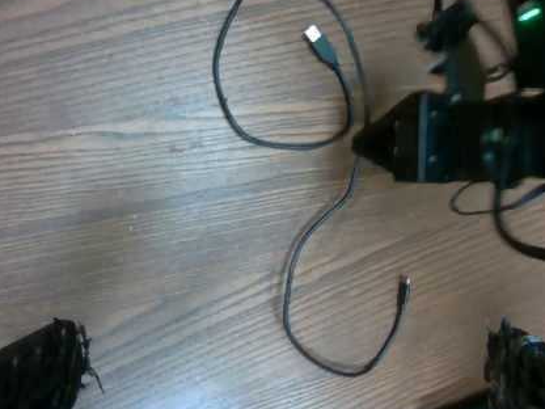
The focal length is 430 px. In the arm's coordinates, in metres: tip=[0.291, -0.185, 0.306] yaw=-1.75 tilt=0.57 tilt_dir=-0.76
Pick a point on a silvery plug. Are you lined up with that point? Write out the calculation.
Silvery plug: at (319, 45)
Where the gripper would land: (177, 235)
Gap right in the image ≈ 0.136 m
Gap up in the image ≈ 0.191 m
Image right, in the arm's axes = (cos(yaw), sin(yaw)) = (cos(-1.75), sin(-1.75)) = (-0.178, -0.984)
Image up, in the arm's axes = (-sin(yaw), cos(yaw)) = (0.984, -0.178)
Move = gap right * image right + gap up * image up = 0.136 * (-0.178, -0.984) + 0.191 * (0.984, -0.178) = (0.164, -0.168) m
Target = tip + move = (0.291, -0.185) + (0.164, -0.168) = (0.455, -0.353) m
Distance to move = sqrt(0.164^2 + (-0.168)^2) = 0.235 m
Lined up (within 0.02 m)? 0.235 >= 0.02, so no
